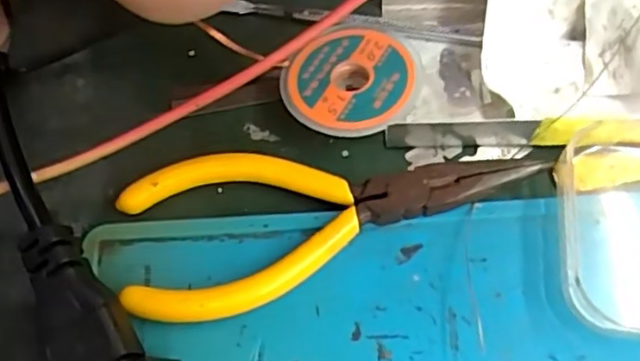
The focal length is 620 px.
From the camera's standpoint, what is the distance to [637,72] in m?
0.19

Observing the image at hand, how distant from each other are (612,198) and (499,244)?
3.8 cm

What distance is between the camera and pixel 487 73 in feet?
0.67

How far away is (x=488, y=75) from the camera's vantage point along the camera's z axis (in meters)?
0.20

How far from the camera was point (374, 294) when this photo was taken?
0.18m

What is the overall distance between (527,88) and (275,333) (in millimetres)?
114

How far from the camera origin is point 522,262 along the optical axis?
183mm

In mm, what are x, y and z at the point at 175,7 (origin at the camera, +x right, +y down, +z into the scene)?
(-27, -32, 115)

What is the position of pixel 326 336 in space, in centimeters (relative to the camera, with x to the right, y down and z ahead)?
(0.2, 4.5, 17.7)

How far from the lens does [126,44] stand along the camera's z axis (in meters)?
0.22

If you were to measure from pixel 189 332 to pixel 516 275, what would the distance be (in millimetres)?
96

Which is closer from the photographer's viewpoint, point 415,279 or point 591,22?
point 415,279

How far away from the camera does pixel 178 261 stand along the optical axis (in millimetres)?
189

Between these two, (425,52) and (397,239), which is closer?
(397,239)

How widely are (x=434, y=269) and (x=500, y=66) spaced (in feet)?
0.23

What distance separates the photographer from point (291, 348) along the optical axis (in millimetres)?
176

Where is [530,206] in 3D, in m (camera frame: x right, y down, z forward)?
(0.064, 0.008, 0.189)

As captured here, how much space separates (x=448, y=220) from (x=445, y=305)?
0.086 feet

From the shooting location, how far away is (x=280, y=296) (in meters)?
0.18

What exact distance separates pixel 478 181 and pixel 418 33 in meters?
0.06

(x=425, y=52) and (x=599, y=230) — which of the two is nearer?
(x=599, y=230)
